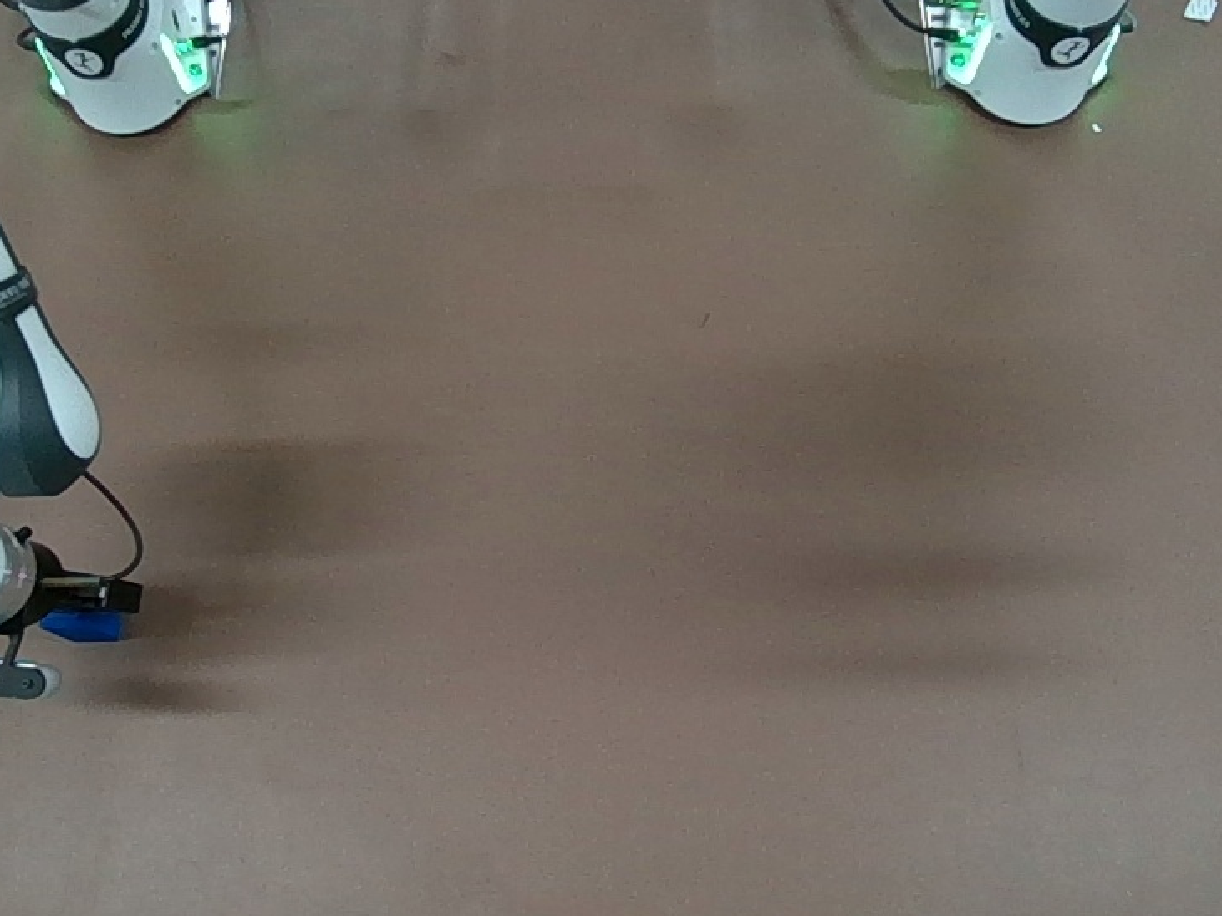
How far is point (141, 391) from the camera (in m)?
1.18
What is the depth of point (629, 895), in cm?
99.2
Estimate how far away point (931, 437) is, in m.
1.14
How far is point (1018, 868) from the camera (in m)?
0.99
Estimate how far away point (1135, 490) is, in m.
1.11
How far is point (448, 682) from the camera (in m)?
1.06
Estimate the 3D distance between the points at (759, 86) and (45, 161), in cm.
84.2
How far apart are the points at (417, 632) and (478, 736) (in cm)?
11.9
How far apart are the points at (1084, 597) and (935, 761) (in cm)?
22.5
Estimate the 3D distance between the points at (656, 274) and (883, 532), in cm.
37.2
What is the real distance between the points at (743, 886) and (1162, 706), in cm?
43.5
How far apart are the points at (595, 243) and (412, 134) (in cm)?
25.9
